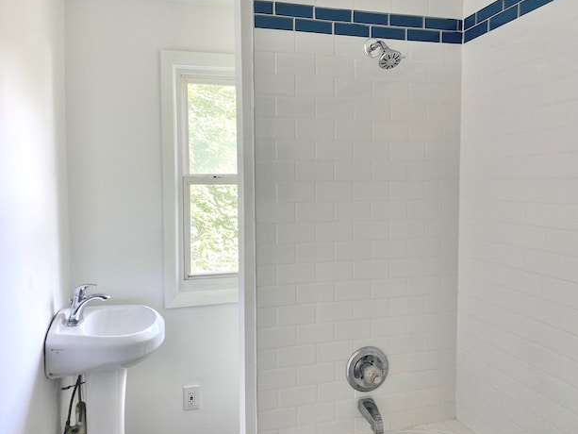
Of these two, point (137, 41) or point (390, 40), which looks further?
point (137, 41)

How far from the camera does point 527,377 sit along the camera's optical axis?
1355 mm

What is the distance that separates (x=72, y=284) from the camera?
7.51ft

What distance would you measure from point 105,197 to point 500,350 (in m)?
1.95

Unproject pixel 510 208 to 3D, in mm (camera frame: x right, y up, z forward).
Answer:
(713, 26, 1405)

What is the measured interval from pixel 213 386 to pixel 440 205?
167cm

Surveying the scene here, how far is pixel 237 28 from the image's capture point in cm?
148

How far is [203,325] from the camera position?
2469mm

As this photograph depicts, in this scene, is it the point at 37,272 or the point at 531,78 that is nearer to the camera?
the point at 531,78

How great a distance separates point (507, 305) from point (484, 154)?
518 mm

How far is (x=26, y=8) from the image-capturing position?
5.17 ft

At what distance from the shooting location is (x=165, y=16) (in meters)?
2.30

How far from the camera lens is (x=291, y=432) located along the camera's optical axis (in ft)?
5.12

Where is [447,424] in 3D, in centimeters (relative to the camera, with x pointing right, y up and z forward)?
(61, -80, 168)

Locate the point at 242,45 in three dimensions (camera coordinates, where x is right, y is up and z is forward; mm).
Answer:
(-154, 571, 1453)

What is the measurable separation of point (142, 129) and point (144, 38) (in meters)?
0.48

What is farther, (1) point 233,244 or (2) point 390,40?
(1) point 233,244

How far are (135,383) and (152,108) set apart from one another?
4.95 feet

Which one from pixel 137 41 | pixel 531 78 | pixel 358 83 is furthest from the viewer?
pixel 137 41

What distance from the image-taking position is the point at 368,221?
1.59m

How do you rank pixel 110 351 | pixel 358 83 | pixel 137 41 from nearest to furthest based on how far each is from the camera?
pixel 358 83 → pixel 110 351 → pixel 137 41

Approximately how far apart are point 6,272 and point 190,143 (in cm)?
131

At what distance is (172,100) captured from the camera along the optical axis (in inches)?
92.0
